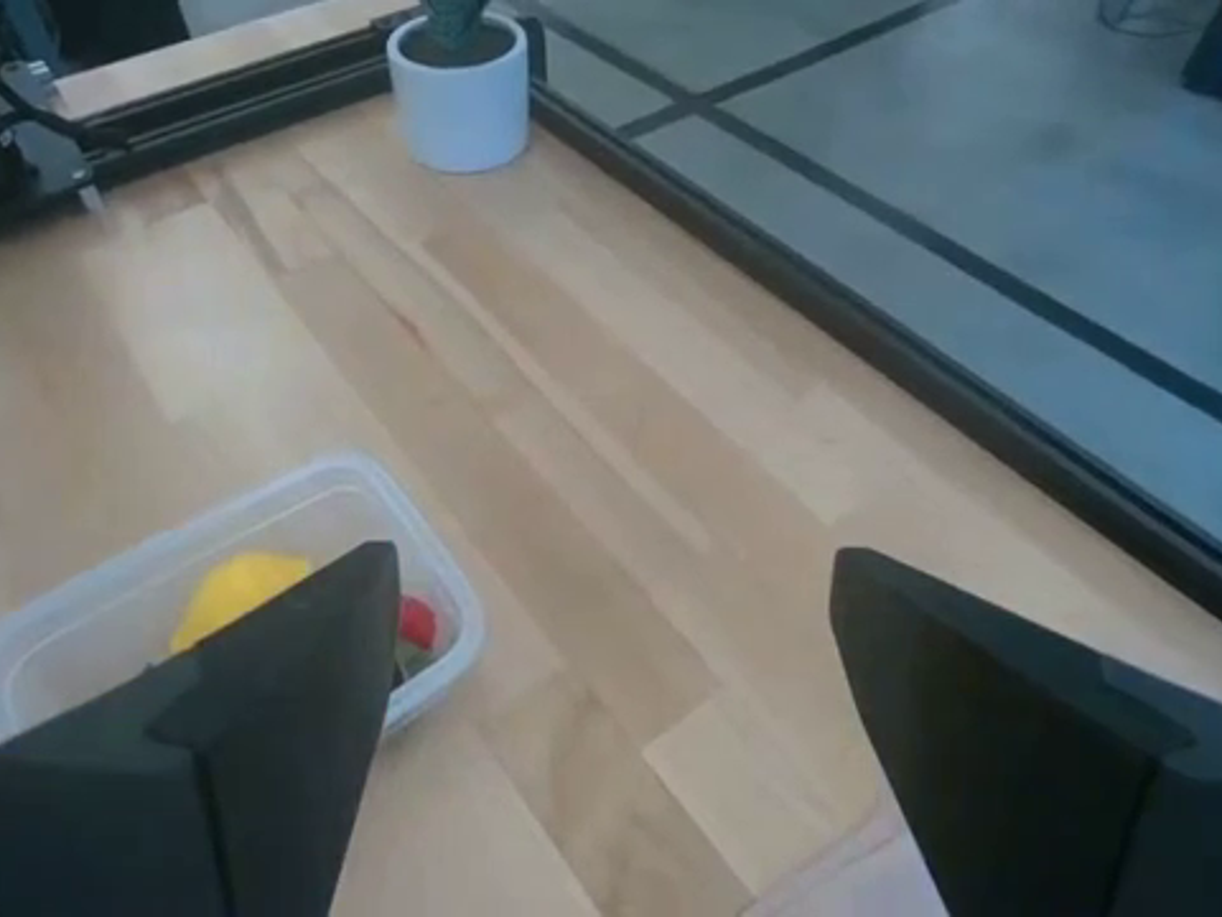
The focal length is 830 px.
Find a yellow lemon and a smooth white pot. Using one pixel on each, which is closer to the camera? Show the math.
Yellow lemon: at (253, 574), depth ≈ 33.8 cm
Smooth white pot: at (462, 103), depth ≈ 56.1 cm
Depths: 33.8 < 56.1
Answer: yellow lemon
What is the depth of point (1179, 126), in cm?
224.4
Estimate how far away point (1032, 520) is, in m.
0.399
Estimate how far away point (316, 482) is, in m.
0.360
